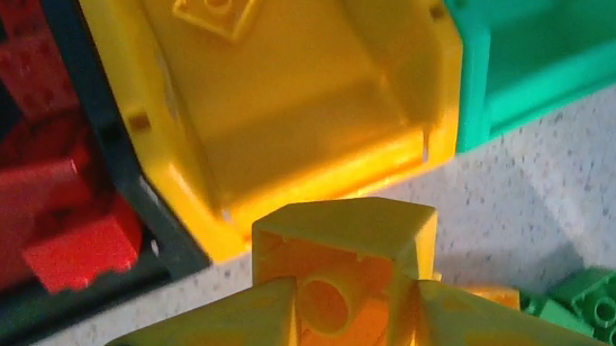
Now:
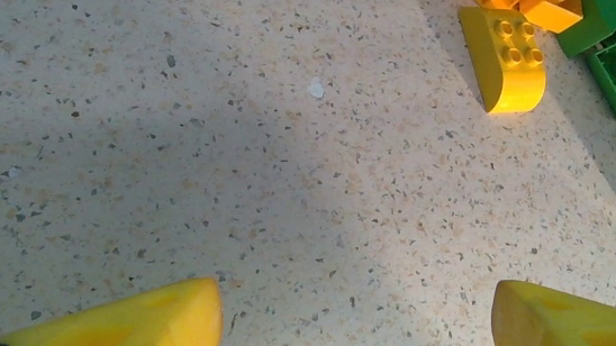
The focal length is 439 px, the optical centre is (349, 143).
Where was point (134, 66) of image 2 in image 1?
out of view
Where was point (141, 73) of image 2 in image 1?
out of view
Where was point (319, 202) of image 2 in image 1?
out of view
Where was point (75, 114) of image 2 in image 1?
out of view
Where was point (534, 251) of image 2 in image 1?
out of view
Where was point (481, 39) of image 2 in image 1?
out of view
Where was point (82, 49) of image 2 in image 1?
out of view
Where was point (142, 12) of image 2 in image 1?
out of view
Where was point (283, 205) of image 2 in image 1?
out of view
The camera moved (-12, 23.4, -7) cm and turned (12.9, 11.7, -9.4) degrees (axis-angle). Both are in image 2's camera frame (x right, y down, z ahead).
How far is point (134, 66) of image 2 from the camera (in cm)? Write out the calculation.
Match in image 1: out of view, so can't triangulate
Estimated depth ≈ 17.5 cm
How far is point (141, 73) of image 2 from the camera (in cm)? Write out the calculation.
Match in image 1: out of view, so can't triangulate
Estimated depth ≈ 17.5 cm
